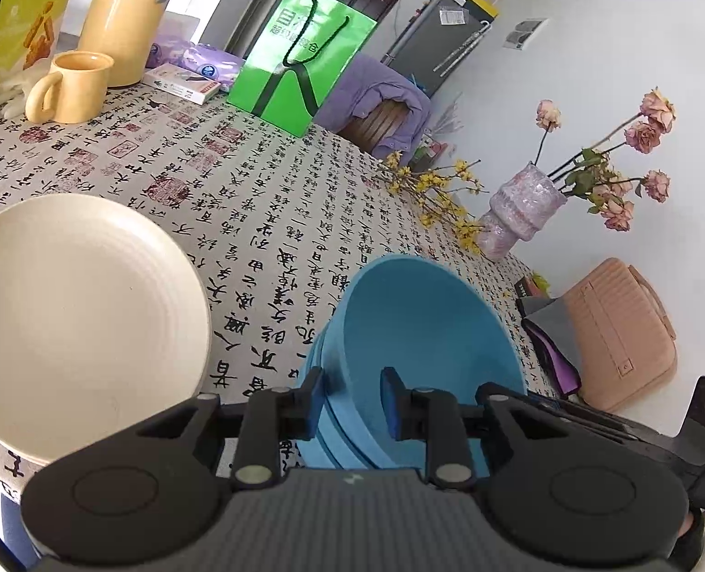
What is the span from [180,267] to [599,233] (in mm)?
1068

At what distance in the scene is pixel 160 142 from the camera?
14.50 inches

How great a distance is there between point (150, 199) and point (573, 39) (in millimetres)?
2088

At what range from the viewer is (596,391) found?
54.0cm

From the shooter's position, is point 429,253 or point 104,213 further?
point 429,253

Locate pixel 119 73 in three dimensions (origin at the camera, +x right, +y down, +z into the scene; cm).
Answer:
(-37.1, -34.1, 37.0)

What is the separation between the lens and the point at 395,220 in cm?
59.4

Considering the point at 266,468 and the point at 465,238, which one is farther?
the point at 465,238

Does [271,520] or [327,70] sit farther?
[327,70]

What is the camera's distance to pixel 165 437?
72 millimetres

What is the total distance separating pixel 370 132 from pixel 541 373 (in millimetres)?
1023

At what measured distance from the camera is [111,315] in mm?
208

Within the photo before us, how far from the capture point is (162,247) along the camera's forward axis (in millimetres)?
232

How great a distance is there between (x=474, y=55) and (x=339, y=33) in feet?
8.595

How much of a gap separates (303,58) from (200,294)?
0.506 m

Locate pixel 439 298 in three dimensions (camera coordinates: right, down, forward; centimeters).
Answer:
(6.0, 0.8, 23.3)

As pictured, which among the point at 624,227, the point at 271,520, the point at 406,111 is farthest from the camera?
the point at 406,111

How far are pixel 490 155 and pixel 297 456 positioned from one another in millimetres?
1772

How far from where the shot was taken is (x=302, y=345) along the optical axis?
0.300 metres

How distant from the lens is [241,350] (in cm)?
26.0

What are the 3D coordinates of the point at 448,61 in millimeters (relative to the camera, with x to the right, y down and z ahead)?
(863, -2035, 2525)

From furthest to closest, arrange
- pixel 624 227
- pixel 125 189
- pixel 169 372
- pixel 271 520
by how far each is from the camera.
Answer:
pixel 624 227 > pixel 125 189 > pixel 169 372 > pixel 271 520

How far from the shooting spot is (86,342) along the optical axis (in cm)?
18.3
